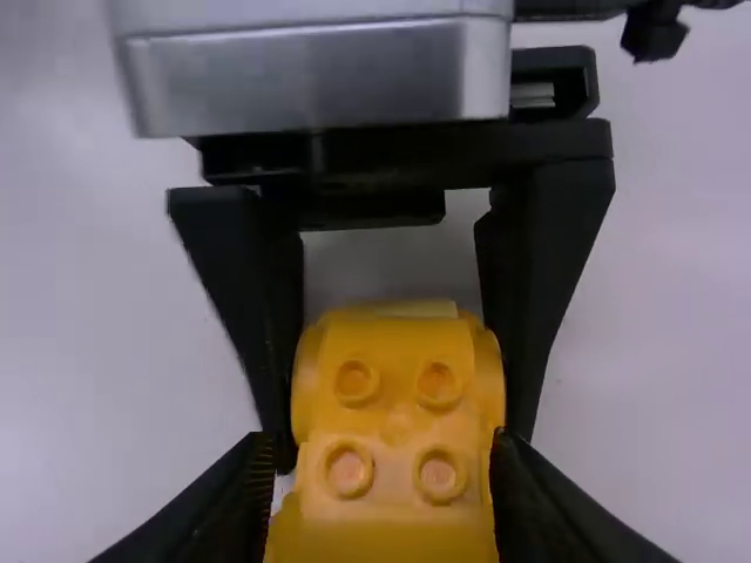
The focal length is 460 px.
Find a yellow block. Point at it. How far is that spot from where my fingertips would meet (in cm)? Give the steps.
Where the fingertips would meet: at (380, 455), depth ≈ 9.5 cm
Yellow block: at (400, 392), depth ≈ 8.9 cm
Forward = object depth − fingertip depth = 8.9 − 9.5 = -0.6 cm
Right of the fingertips ≈ 0.4 cm
Down from the fingertips ≈ -1.4 cm
Straight-line distance = √(forward² + right² + down²) = √((-0.6)² + 0.4² + (-1.4)²) = 1.6 cm
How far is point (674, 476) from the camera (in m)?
0.130
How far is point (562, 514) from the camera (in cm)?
6.0
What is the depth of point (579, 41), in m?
0.252
